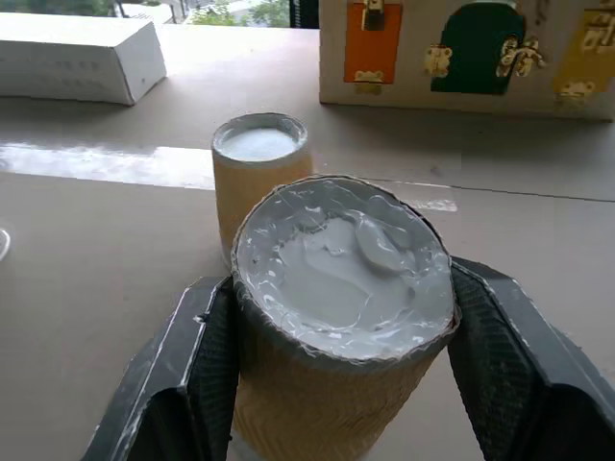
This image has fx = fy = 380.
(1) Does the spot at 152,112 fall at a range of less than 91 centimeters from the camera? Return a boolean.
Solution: True
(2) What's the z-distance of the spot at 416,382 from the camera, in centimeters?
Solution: 8.6 centimeters
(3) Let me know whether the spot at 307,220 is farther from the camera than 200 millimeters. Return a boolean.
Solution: False
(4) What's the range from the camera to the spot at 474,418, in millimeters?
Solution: 78 millimeters
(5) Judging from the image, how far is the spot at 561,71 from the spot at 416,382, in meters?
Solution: 0.391 meters
